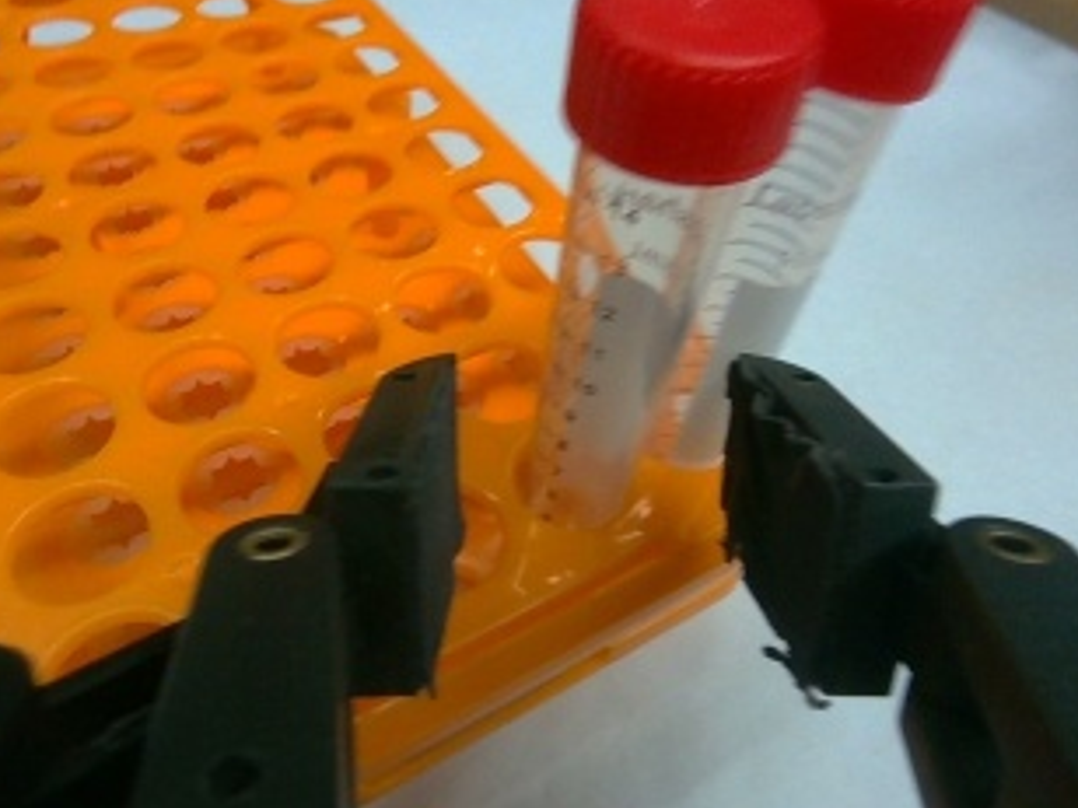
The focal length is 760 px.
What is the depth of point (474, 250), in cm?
15.2
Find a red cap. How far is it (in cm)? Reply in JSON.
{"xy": [698, 43], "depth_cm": 5.8}
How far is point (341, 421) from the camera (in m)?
0.12
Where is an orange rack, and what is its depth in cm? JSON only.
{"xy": [222, 211], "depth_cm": 15.7}
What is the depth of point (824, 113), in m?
0.08
